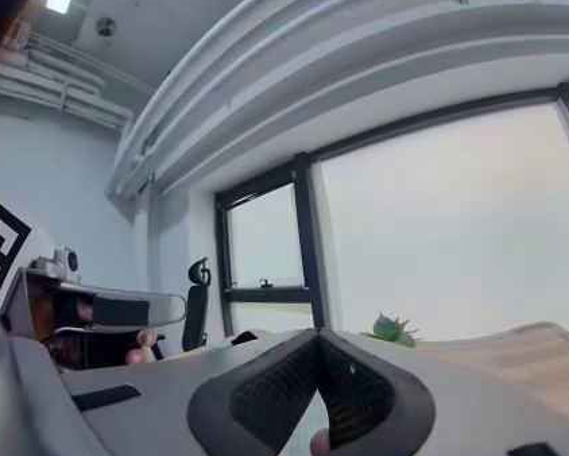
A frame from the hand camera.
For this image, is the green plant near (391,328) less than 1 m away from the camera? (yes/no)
Yes.
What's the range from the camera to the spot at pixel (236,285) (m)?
1.649
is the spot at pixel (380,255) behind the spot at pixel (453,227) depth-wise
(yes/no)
Yes.
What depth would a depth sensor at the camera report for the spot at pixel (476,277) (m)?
0.700
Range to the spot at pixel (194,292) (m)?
1.309
